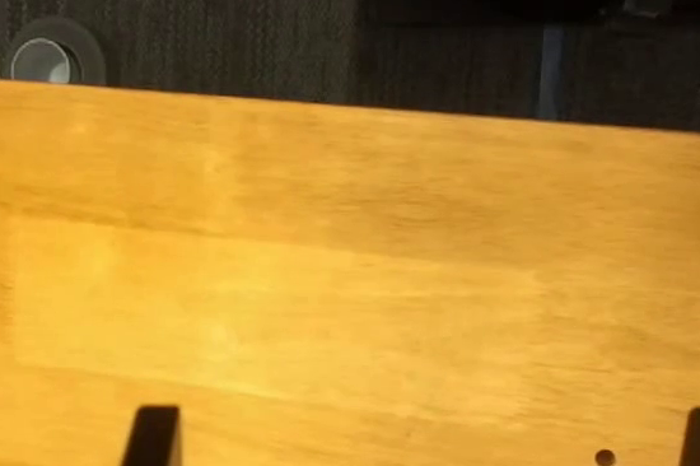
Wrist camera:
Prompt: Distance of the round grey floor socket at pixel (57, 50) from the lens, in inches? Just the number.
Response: 47.6

